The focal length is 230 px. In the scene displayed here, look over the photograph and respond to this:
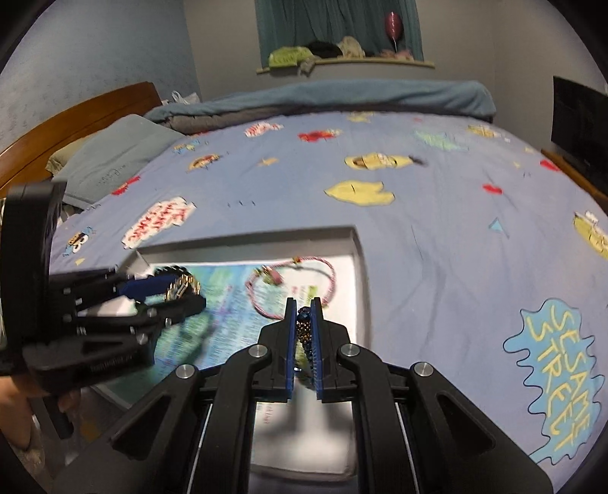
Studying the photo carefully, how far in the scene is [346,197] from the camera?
314 mm

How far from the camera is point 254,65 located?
5.428ft

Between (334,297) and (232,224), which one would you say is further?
(232,224)

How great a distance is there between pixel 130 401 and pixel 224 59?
8.323ft

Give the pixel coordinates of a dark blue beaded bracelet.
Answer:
(306, 334)

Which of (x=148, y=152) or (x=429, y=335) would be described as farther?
(x=148, y=152)

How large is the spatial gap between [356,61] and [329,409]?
90.61 inches

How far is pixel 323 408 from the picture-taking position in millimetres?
122

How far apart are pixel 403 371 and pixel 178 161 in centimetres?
83.6

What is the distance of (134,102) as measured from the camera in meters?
1.064

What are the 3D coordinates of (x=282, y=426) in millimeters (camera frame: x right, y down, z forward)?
(-12, 112, 116)

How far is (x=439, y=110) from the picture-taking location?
0.733 m

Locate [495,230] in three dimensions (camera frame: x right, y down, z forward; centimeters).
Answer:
(23.5, -2.3, 20.9)

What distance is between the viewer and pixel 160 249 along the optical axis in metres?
0.263

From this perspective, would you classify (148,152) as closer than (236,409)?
No

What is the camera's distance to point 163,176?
0.601m

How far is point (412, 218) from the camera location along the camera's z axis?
0.830 ft

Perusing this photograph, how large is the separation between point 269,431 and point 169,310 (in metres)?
0.104
